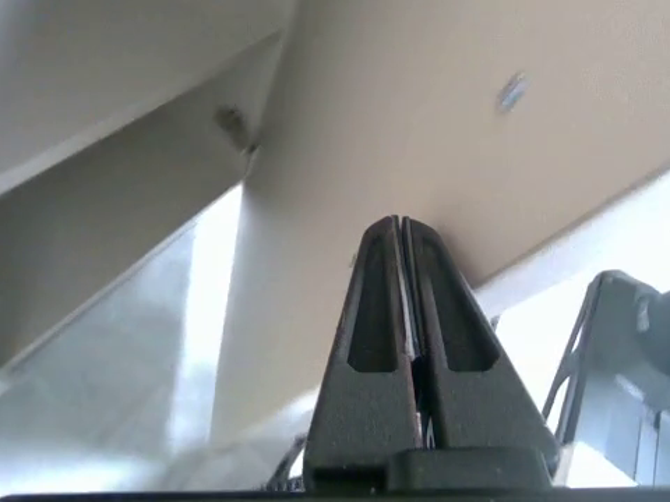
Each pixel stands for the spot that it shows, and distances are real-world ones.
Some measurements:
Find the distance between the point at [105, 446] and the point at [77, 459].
1.3 inches.

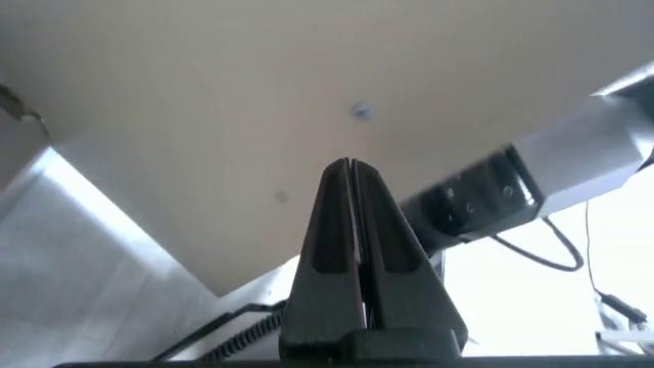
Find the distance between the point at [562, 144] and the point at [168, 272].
28.1 inches.

